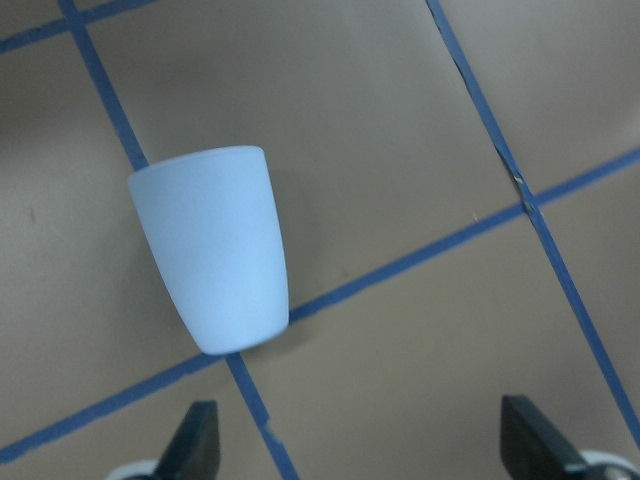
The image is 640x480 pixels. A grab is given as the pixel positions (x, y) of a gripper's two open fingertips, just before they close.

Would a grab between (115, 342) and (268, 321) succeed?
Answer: No

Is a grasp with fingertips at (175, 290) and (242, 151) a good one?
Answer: No

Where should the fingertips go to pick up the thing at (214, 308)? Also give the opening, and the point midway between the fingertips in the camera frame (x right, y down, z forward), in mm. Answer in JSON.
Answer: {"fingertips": [[142, 277], [297, 236]], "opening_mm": 90, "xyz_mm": [-57, 8, 267]}

